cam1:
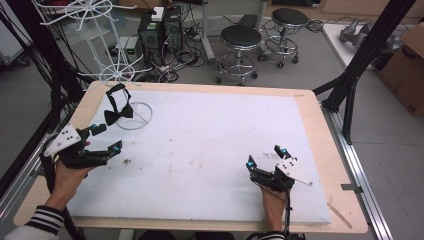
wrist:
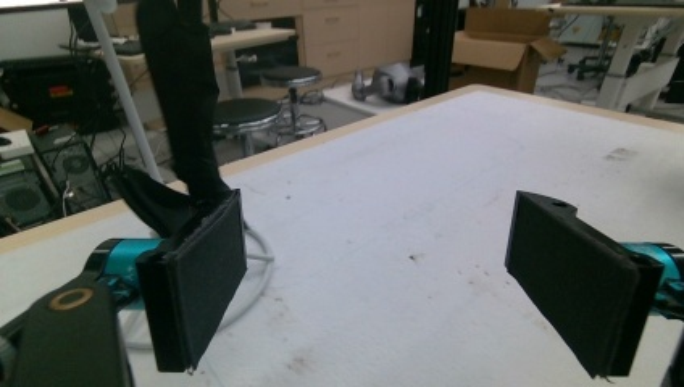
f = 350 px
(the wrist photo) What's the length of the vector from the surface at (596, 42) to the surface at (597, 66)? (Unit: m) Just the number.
1.3
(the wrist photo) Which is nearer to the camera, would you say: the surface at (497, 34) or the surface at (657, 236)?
surface at (657, 236)
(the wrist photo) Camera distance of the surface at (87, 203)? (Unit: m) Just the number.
1.5
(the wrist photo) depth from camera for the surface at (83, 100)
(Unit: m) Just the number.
2.3
